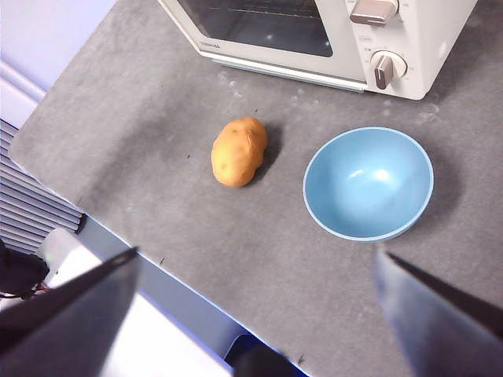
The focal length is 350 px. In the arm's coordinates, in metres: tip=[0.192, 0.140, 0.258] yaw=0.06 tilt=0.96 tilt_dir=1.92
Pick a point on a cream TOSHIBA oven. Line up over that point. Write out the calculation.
Cream TOSHIBA oven: at (338, 35)
Going straight down, the gripper lands at: (355, 343)
Error right in the picture ~ 0.037 m (as if seen from straight overhead; perspective puts the point's pixel left of the landing spot)
Error up in the picture ~ 0.275 m
Picture right, in the arm's axes = (cos(yaw), sin(yaw)) = (cos(0.06), sin(0.06)) = (0.998, 0.060)
Picture up, in the arm's axes = (-sin(yaw), cos(yaw)) = (-0.060, 0.998)
Move = error right * picture right + error up * picture up = 0.037 * (0.998, 0.060) + 0.275 * (-0.060, 0.998) = (0.020, 0.277) m
New position = tip + move = (0.192, 0.140) + (0.020, 0.277) = (0.212, 0.417) m
Distance to move = sqrt(0.020**2 + 0.277**2) = 0.278 m
Already lined up (within 0.02 m)? 0.278 >= 0.02, so no
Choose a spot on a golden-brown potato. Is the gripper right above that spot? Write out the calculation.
Golden-brown potato: at (240, 151)
Going straight down, the gripper lands at: (355, 343)
Error right in the picture ~ -0.102 m
Error up in the picture ~ 0.211 m
Picture right, in the arm's axes = (cos(yaw), sin(yaw)) = (cos(0.06), sin(0.06)) = (0.998, 0.060)
Picture up, in the arm's axes = (-sin(yaw), cos(yaw)) = (-0.060, 0.998)
Move = error right * picture right + error up * picture up = -0.102 * (0.998, 0.060) + 0.211 * (-0.060, 0.998) = (-0.114, 0.204) m
New position = tip + move = (0.192, 0.140) + (-0.114, 0.204) = (0.078, 0.344) m
Distance to move = sqrt((-0.114)**2 + 0.204**2) = 0.234 m
Lined up (within 0.02 m)? 0.234 >= 0.02, so no
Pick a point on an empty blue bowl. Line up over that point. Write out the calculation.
Empty blue bowl: at (368, 183)
Going straight down, the gripper lands at: (355, 343)
Error right in the picture ~ 0.039 m
Error up in the picture ~ 0.160 m
Picture right, in the arm's axes = (cos(yaw), sin(yaw)) = (cos(0.06), sin(0.06)) = (0.998, 0.060)
Picture up, in the arm's axes = (-sin(yaw), cos(yaw)) = (-0.060, 0.998)
Move = error right * picture right + error up * picture up = 0.039 * (0.998, 0.060) + 0.160 * (-0.060, 0.998) = (0.029, 0.162) m
New position = tip + move = (0.192, 0.140) + (0.029, 0.162) = (0.221, 0.302) m
Distance to move = sqrt(0.029**2 + 0.162**2) = 0.165 m
Already lined up (within 0.02 m)? 0.165 >= 0.02, so no
